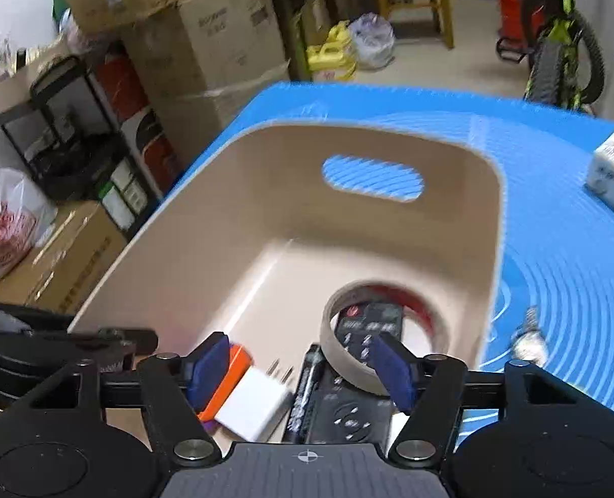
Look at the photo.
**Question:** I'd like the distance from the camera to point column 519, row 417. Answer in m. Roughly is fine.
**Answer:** 0.06 m

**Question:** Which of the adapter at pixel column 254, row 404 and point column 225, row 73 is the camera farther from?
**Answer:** Point column 225, row 73

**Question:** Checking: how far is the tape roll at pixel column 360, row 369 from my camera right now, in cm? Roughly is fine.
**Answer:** 22 cm

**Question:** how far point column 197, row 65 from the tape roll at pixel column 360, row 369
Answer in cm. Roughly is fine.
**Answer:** 85 cm

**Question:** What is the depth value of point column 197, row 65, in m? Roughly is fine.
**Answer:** 0.82 m

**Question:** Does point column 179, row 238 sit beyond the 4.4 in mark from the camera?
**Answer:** Yes

